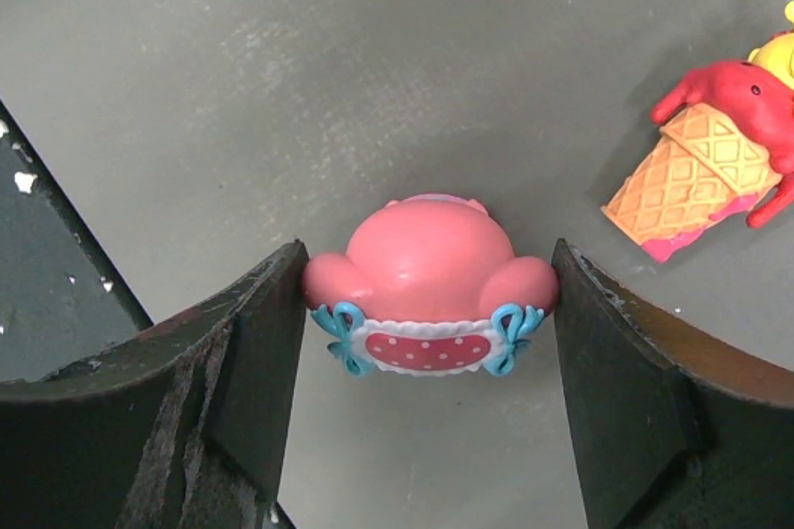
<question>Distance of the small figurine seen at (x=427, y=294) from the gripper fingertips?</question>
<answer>29 mm.</answer>
